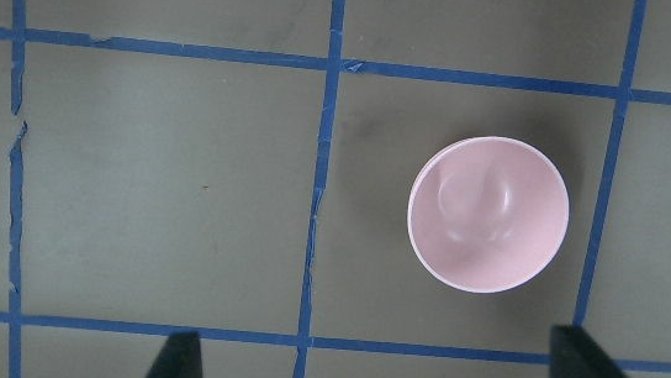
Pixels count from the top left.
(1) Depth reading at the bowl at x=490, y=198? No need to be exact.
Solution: Roughly 473 millimeters.
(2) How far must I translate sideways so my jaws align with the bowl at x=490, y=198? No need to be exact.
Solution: 118 millimeters right.
